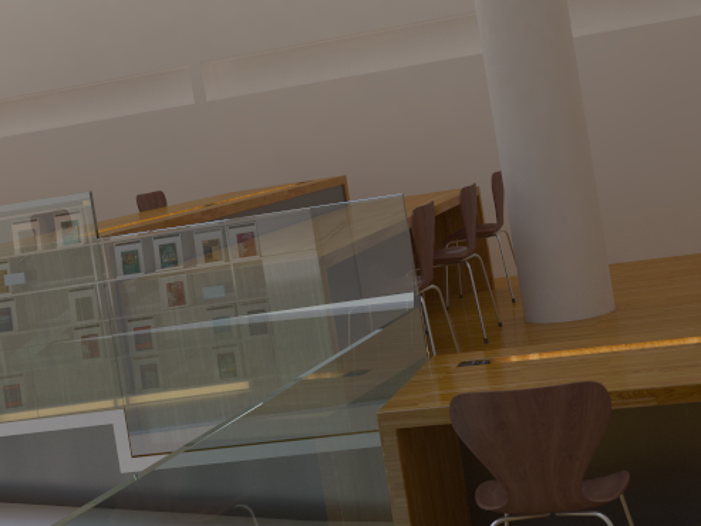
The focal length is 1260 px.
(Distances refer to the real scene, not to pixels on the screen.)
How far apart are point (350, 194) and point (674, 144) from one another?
2014 millimetres

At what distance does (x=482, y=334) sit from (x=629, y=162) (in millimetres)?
2192

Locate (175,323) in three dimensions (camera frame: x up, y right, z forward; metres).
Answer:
(-0.21, -0.60, 4.37)

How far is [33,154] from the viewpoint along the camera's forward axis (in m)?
8.58

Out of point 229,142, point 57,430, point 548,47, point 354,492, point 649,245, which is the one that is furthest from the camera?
point 229,142

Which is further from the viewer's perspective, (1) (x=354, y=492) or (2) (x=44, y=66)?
(2) (x=44, y=66)

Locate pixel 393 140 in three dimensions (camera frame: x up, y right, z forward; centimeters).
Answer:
(77, 27, 790)

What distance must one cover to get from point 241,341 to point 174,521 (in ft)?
5.88

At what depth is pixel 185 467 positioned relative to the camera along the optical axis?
262 centimetres

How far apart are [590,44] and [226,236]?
154 inches

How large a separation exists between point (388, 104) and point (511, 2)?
2.22 metres

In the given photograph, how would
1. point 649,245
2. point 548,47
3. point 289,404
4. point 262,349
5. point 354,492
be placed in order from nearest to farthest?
point 289,404 < point 354,492 < point 262,349 < point 548,47 < point 649,245

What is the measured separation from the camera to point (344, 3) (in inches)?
310

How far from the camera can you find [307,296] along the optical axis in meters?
4.26

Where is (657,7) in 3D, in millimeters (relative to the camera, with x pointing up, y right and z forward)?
(1546, 1861, 7576)

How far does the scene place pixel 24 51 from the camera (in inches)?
335

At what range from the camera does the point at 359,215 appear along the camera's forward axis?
4192mm

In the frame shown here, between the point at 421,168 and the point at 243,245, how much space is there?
3.71 m

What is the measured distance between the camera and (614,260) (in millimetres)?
7634

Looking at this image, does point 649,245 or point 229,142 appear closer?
point 649,245

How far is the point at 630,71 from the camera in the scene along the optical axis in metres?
7.46

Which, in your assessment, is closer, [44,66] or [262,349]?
[262,349]

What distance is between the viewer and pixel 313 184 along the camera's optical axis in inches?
269
